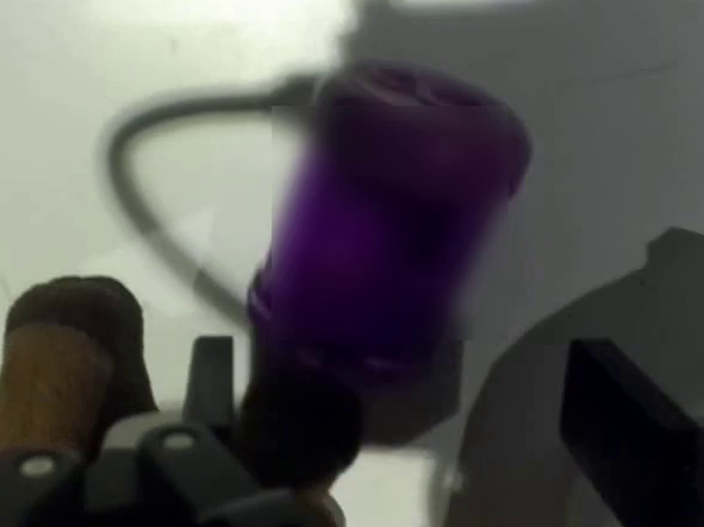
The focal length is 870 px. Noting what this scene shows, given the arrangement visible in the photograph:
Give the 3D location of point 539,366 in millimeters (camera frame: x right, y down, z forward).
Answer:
(47, 27, 232)

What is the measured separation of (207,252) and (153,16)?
0.061m

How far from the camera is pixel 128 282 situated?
23.0cm

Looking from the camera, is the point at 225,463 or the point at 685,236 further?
the point at 685,236

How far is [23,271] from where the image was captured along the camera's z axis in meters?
0.230

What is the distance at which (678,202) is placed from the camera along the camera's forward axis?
0.219 m

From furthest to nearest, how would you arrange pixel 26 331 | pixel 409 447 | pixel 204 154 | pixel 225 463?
pixel 409 447 > pixel 204 154 > pixel 26 331 > pixel 225 463

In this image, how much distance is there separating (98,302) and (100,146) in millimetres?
41

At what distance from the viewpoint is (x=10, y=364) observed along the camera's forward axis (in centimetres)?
19.2

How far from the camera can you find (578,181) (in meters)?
0.218

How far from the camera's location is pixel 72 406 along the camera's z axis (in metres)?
0.189

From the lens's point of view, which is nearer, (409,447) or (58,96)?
(58,96)

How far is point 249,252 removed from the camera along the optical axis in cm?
22.6

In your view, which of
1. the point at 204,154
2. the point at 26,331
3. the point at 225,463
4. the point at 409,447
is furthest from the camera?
the point at 409,447

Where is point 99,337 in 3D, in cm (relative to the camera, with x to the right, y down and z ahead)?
(-6.1, 1.8, 20.6)

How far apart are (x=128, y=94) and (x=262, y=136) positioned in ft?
0.117

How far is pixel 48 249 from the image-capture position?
228 mm

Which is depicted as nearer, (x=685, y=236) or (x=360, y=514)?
(x=685, y=236)

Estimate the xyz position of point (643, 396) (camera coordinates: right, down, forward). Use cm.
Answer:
(4.5, 2.1, 14.5)

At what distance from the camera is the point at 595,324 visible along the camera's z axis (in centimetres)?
22.8

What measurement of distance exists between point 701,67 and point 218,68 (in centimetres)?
11.1

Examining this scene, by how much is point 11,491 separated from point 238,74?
0.133 metres

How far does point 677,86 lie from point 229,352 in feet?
0.412
